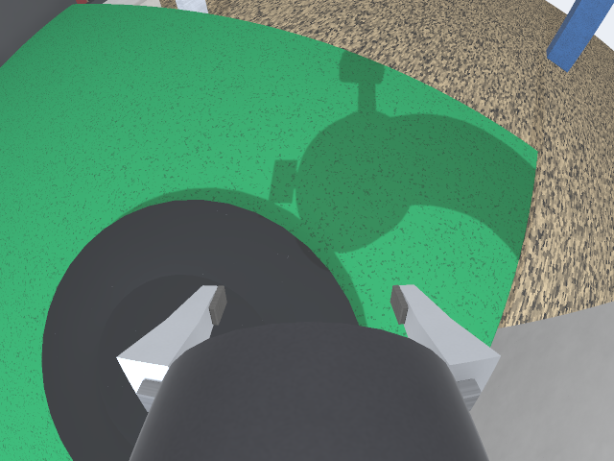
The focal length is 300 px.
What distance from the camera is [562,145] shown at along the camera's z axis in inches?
44.67

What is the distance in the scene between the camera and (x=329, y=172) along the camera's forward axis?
0.758ft

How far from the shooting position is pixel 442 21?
1.496 meters

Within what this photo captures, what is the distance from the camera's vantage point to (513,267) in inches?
7.95

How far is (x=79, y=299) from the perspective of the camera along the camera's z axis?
0.586ft

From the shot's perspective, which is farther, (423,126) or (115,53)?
(115,53)

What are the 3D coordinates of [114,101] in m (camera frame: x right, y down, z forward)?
(-0.215, -0.145, 0.270)

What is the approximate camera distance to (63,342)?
0.541 feet

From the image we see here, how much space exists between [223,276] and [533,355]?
657mm

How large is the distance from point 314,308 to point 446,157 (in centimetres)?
17.1

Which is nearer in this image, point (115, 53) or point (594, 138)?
point (115, 53)

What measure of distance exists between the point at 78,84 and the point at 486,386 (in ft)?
3.245

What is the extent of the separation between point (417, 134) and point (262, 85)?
154 millimetres

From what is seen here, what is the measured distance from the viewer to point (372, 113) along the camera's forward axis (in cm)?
25.5

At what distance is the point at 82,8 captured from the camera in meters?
0.407

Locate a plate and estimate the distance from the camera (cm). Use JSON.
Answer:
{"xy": [149, 289], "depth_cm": 19.1}

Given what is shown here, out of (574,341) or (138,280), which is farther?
(574,341)

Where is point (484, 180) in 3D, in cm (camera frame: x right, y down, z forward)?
(15.5, -4.4, 23.1)
